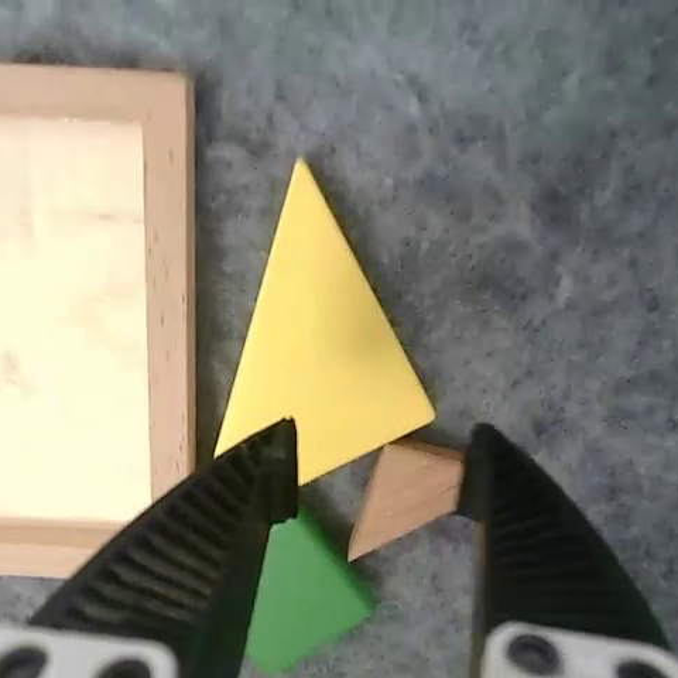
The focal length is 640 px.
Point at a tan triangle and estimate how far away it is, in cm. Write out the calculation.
Pixel: (415, 480)
Endpoints: (367, 493), (436, 517)
Apparent span = √((436 - 367)² + (517 - 493)²) = 73 px
Real span ≈ 1.8 cm
Depth = focal length · real span / apparent span = 640 · 1.8 / 73 = 15.8 cm
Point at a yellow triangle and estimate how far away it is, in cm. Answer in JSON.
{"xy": [325, 363], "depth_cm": 15.2}
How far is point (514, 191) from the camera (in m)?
0.147
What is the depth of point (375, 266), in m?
0.152
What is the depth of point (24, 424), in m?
0.160
